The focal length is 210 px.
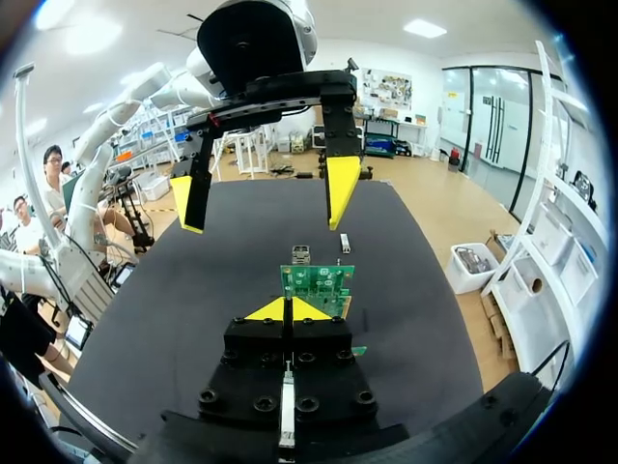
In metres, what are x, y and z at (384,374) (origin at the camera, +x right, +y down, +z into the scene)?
(0.112, 0.189, 0.191)

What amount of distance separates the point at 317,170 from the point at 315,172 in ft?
0.325

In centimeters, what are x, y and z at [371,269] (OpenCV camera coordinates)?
(13.6, 7.9, 34.9)

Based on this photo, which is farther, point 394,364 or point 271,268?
point 271,268

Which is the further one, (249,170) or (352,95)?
(249,170)

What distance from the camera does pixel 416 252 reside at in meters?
0.370

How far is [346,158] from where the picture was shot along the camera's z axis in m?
0.104

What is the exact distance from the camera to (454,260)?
41.67 inches

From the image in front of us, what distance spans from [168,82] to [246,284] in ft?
1.911

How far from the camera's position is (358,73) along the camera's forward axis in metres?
2.951

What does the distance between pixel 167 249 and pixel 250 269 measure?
0.770 feet

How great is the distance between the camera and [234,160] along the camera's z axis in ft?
11.300

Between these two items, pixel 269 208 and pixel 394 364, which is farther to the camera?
pixel 269 208

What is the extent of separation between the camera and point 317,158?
3.452m

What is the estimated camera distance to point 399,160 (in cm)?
327.5

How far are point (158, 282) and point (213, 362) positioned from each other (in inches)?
8.63

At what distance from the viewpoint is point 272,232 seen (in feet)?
1.520
